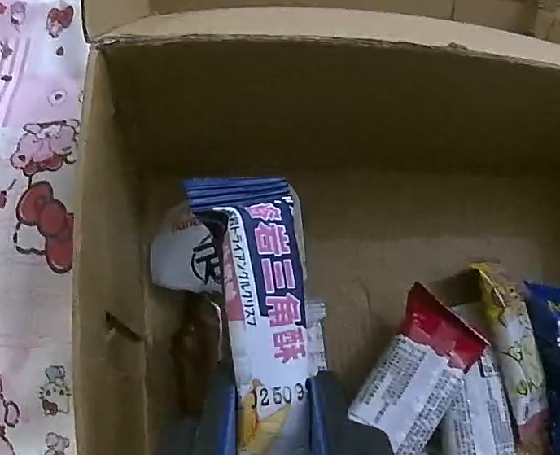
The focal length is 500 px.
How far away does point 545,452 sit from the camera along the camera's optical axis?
0.206m

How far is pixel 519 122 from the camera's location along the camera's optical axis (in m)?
0.210

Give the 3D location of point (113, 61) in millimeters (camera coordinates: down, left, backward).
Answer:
(-55, 54, -152)

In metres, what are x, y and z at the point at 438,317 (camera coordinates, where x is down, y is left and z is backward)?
(0.039, -0.069, -0.209)

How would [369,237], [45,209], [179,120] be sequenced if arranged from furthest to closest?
[45,209]
[369,237]
[179,120]

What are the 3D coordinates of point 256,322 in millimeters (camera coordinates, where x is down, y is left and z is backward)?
(22, 5, -113)

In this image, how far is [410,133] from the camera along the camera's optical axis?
0.709 feet

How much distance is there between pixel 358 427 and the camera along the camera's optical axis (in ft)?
0.307

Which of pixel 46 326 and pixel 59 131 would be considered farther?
pixel 59 131

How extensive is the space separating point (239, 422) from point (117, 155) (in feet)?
0.356

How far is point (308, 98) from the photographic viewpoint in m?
0.186

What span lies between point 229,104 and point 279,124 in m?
0.026

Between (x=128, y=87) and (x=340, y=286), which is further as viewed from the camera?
(x=340, y=286)

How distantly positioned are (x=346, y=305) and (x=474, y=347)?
0.205 ft

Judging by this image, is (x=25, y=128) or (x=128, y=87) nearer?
(x=128, y=87)

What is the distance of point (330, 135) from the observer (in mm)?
214

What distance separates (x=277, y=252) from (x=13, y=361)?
0.176m

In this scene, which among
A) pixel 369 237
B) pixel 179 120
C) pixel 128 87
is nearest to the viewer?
pixel 128 87

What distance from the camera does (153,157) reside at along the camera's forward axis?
0.211 metres

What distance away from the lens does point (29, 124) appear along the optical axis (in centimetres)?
31.1

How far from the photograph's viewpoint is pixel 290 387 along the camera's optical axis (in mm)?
110

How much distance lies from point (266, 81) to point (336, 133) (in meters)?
0.050

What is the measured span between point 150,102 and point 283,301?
0.098m
